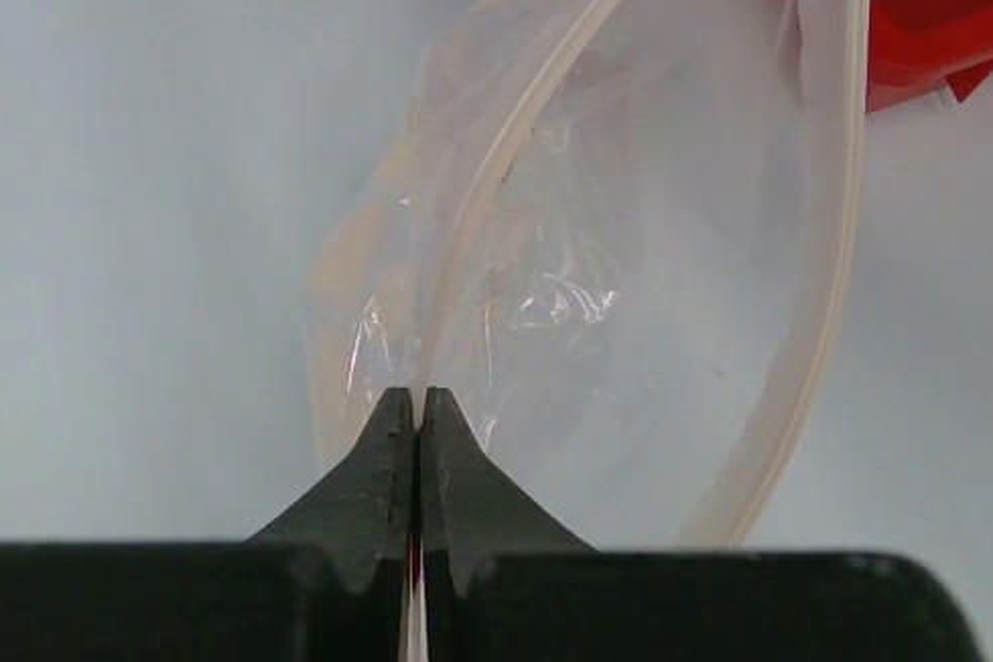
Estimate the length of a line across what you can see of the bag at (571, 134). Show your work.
True span ≈ 19.9 cm
Endpoints: (415, 90), (853, 214)
Apparent span = √((853 - 415)² + (214 - 90)²) = 455 px
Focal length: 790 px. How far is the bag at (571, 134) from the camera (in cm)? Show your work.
Depth = focal length × true span / apparent span = 790 × 19.9 / 455 = 34.6 cm
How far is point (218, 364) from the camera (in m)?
0.364
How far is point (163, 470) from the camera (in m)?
0.357
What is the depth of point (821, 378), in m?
0.311
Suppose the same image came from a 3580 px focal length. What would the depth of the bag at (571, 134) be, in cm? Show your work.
Depth = focal length × true span / apparent span = 3580 × 19.9 / 455 = 156.6 cm
